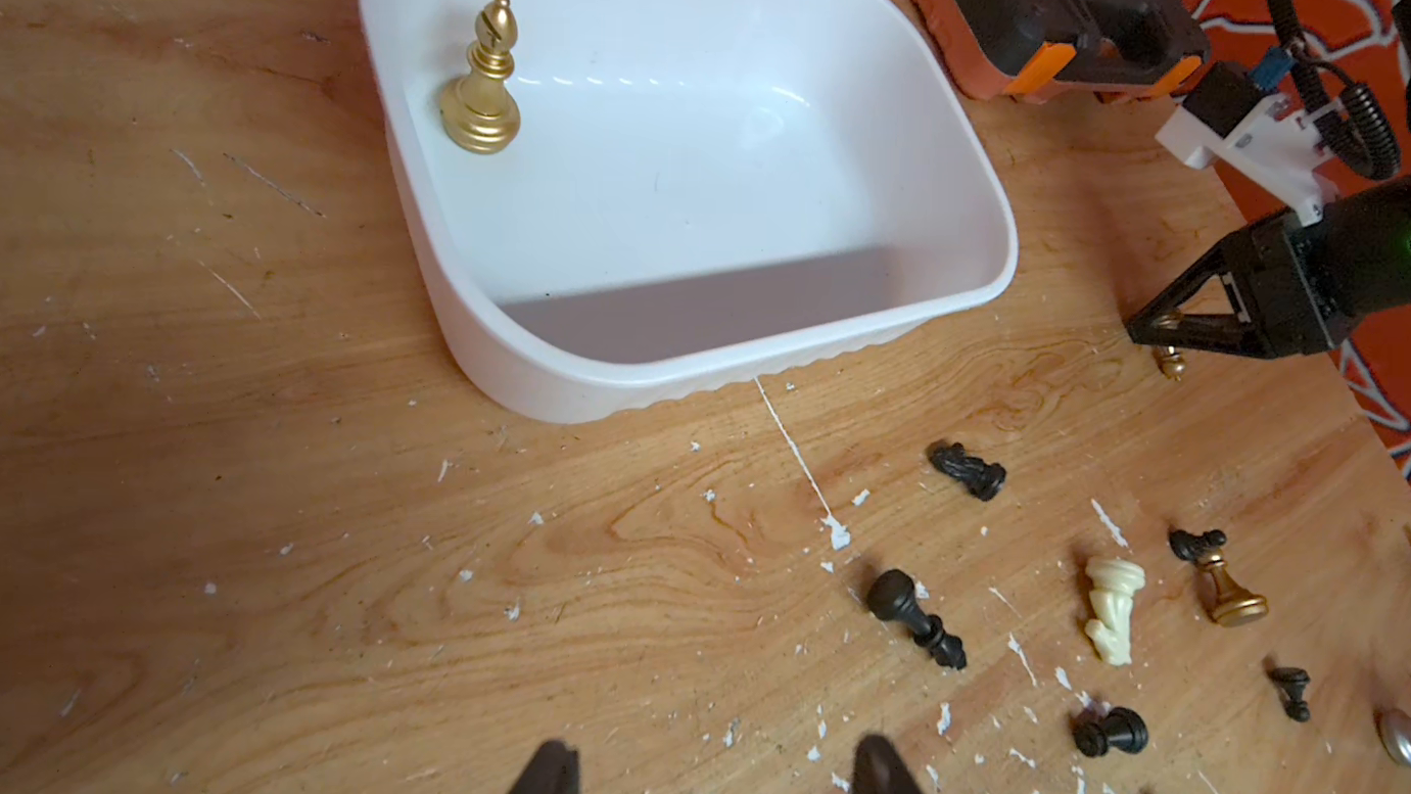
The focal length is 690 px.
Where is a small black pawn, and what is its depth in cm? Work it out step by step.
Position in the image: (895, 595)
Edge pixels: (874, 581), (964, 650)
Apparent span = √((964 - 874)² + (650 - 581)²) = 113 px
True span ≈ 4.5 cm
Distance = focal length × true span / apparent span = 690 × 4.5 / 113 = 27.5 cm
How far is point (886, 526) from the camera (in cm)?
28.7
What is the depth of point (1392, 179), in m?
0.330
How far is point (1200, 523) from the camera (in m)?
0.389
